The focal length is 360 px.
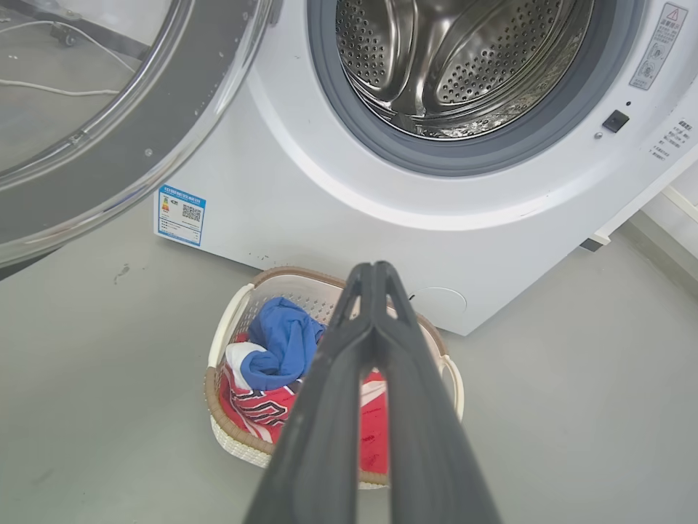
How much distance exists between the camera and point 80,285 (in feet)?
1.780

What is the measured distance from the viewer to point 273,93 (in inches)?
16.79

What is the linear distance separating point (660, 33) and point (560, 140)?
0.141 meters

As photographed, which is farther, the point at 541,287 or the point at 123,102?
the point at 541,287

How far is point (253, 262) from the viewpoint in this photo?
2.035 feet

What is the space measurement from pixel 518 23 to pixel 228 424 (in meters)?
0.804

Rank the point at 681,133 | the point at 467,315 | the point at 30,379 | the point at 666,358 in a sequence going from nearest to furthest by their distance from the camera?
the point at 681,133, the point at 30,379, the point at 467,315, the point at 666,358

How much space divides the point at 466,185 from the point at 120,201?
0.397m

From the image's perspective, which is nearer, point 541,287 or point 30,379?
point 30,379

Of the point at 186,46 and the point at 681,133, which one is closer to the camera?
the point at 186,46

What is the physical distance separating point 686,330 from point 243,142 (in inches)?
59.52

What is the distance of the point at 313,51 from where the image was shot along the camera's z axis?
1.277 ft

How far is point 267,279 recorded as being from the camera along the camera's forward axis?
484 millimetres

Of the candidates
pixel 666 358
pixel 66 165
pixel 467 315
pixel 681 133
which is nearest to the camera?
pixel 66 165

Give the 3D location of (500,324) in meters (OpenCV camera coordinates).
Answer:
(0.357, 0.149, 0.812)

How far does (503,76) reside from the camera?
70.4cm

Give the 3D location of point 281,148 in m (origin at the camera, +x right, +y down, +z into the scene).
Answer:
(-0.086, -0.144, 0.456)

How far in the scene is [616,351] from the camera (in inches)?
35.46

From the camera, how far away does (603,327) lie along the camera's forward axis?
954 mm

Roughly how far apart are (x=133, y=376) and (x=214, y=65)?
41.6 centimetres

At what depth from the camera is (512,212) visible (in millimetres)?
489

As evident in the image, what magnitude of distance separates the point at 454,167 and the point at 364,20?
408 millimetres

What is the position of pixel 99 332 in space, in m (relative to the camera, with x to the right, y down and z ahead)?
(-0.342, 0.096, 0.510)
